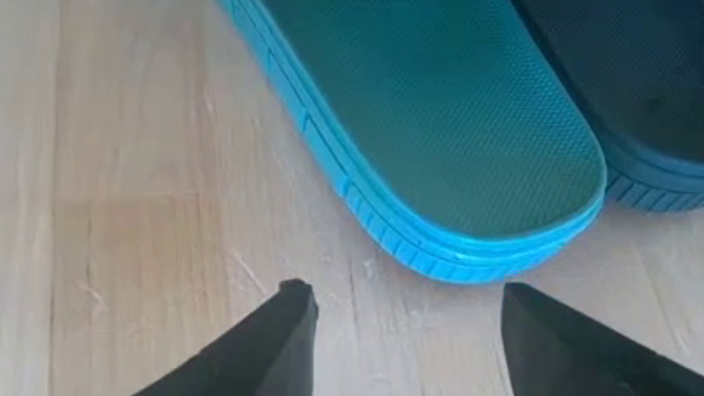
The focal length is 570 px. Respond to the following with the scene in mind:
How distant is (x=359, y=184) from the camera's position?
0.158 m

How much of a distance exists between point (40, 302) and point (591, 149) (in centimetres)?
16.5

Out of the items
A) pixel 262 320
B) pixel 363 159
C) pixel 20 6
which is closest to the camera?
pixel 262 320

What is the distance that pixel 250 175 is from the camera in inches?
7.38

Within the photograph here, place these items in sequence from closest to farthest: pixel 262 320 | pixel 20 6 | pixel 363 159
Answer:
pixel 262 320, pixel 363 159, pixel 20 6

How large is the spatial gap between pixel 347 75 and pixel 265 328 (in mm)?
104

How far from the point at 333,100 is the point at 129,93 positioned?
75mm

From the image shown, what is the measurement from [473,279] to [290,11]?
0.327 feet

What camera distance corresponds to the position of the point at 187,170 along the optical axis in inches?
7.25

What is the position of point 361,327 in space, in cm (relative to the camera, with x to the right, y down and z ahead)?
(0.3, 3.9, 17.1)

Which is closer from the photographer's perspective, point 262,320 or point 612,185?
point 262,320

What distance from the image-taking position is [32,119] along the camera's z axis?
182mm

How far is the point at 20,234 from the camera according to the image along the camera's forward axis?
0.542 ft

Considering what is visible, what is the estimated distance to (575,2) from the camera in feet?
0.681

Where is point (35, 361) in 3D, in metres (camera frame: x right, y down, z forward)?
(-0.085, 0.044, 0.151)

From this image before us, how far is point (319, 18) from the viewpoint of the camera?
18.1cm

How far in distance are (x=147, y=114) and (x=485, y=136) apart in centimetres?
11.0

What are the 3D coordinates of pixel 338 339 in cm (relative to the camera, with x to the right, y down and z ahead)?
(-0.4, 4.2, 16.8)

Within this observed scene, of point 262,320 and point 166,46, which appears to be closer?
point 262,320

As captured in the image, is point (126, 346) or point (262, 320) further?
point (126, 346)

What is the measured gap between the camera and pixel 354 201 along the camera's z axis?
0.164 meters

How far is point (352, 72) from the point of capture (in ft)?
0.564
